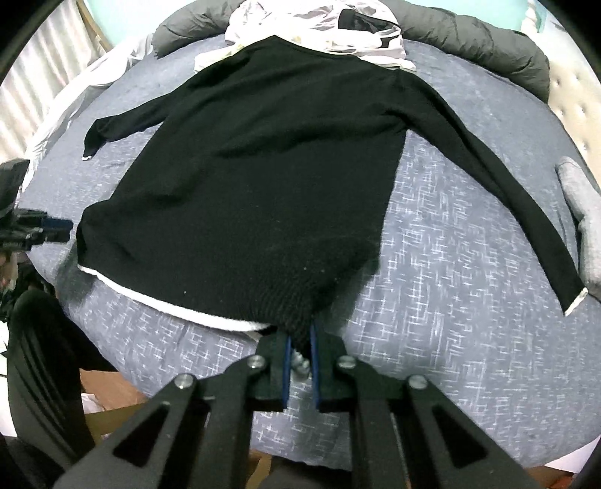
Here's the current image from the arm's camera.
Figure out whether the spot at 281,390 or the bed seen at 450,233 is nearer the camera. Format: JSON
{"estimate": "spot at 281,390"}
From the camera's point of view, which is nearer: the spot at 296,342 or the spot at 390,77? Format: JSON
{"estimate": "spot at 296,342"}
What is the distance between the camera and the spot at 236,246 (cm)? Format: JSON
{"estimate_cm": 21.3}
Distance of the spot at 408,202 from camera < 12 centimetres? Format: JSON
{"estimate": false}
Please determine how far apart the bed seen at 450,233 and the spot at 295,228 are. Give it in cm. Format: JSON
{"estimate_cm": 17.1}
